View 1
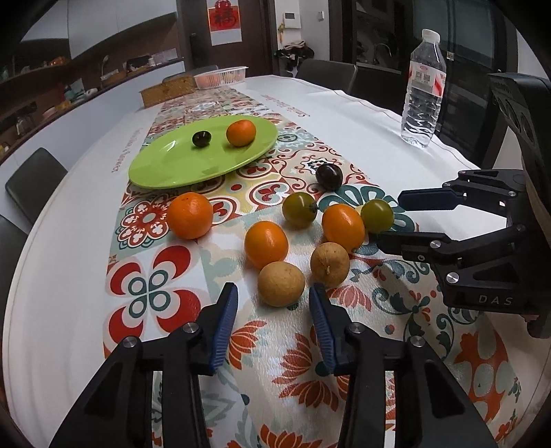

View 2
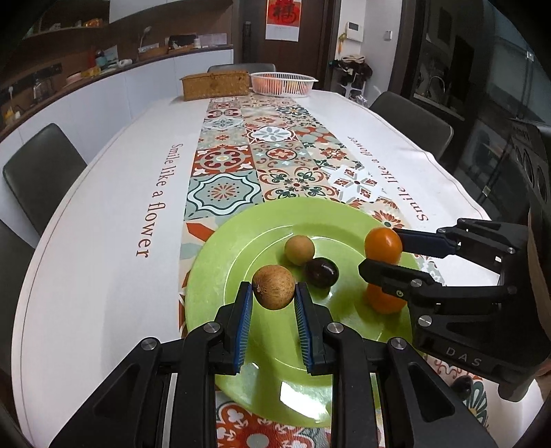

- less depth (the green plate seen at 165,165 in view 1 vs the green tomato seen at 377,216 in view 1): the green tomato
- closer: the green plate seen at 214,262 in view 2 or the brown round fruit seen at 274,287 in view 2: the brown round fruit
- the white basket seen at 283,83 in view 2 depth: 63 cm
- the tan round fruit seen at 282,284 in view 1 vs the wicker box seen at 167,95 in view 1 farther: the wicker box
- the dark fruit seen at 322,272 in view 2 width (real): 3 cm
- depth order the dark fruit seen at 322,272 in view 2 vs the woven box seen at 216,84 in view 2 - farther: the woven box
